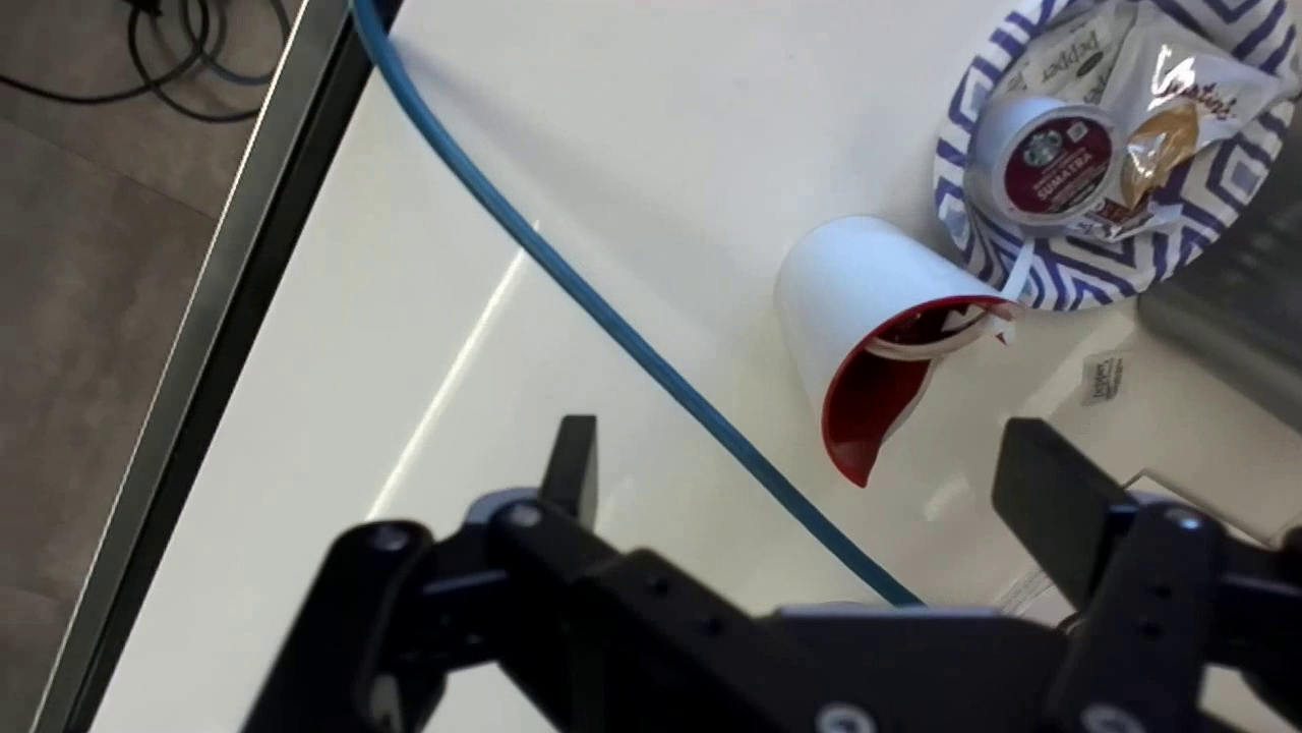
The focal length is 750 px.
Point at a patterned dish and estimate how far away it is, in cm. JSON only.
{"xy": [1216, 205], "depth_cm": 31.6}
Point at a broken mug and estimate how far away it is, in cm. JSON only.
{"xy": [850, 275], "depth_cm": 29.2}
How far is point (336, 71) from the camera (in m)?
0.306
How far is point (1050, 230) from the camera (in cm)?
32.3
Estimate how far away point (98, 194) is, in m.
1.131
